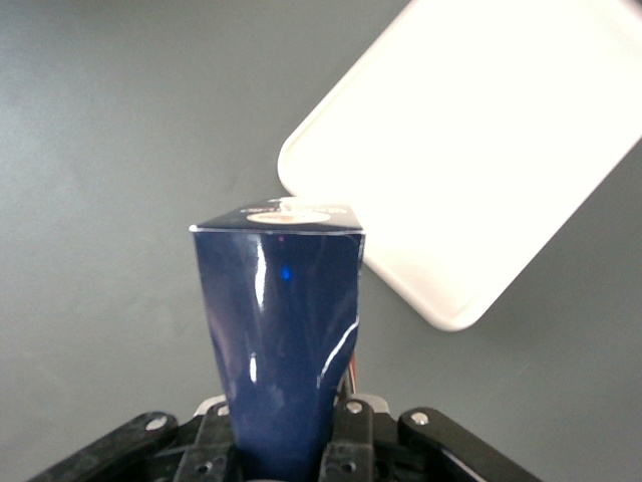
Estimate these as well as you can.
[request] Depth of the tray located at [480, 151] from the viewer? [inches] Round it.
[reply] 16
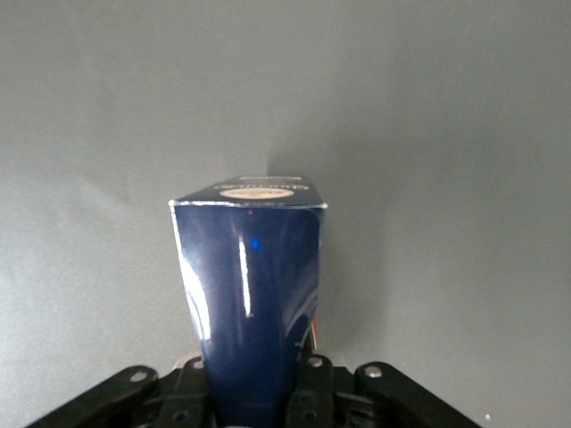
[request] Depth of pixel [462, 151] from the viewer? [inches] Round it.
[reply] 10
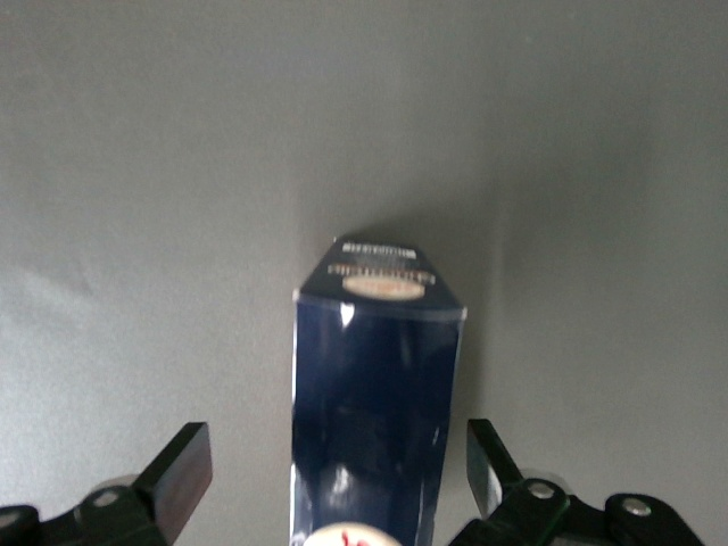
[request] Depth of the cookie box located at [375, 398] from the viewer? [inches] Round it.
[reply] 4
